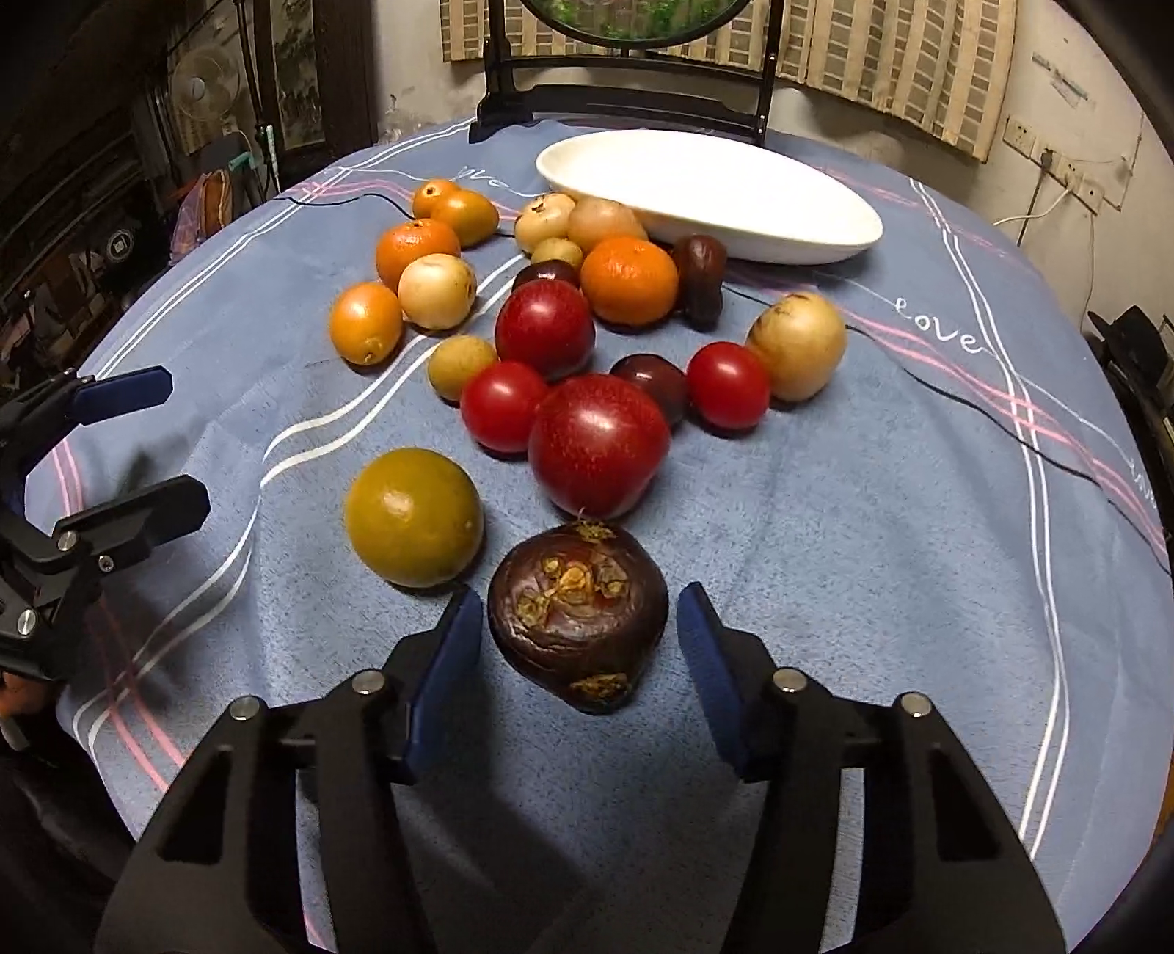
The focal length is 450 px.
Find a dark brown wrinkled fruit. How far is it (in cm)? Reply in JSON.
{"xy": [579, 614], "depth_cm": 9.9}
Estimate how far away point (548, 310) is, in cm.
15.3
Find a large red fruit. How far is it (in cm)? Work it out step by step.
Location: (598, 453)
Opposite edges: (555, 504), (632, 383)
Apparent span = √((632 − 555)² + (504 − 383)²) = 143 px
True span ≈ 4.0 cm
Depth = focal length × true span / apparent span = 450 × 4.0 / 143 = 12.6 cm
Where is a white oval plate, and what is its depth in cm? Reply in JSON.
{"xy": [806, 242], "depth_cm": 19.1}
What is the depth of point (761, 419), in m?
0.164
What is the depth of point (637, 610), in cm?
10.1
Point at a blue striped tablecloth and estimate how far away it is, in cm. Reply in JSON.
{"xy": [882, 514], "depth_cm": 13.5}
